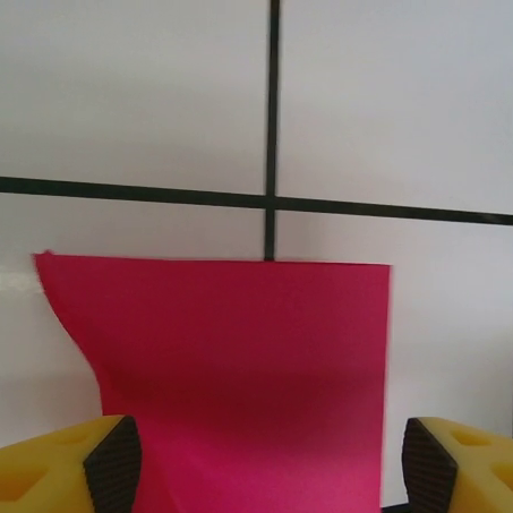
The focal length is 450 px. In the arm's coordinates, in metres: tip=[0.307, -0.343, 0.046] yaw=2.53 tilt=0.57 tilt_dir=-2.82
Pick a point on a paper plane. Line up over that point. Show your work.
Paper plane: pixel (245, 374)
Where the gripper would land: (225, 393)
Offset right in the image ≈ 0.005 m
Offset up in the image ≈ 0.005 m
Image right, in the arm's axes = (cos(yaw), sin(yaw)) = (cos(2.53), sin(2.53)) = (-0.819, 0.574)
Image up, in the arm's axes = (-sin(yaw), cos(yaw)) = (-0.574, -0.819)
Move = offset right × image right + offset up × image up = 0.005 × (-0.819, 0.574) + 0.005 × (-0.574, -0.819) = (-0.007, -0.001) m
New position = tip + move = (0.307, -0.343) + (-0.007, -0.001) = (0.300, -0.344) m
Length of the move = √((-0.007)² + (-0.001)²) = 0.007 m
Lined up already (within 0.02 m)? 0.007 < 0.02, so yes
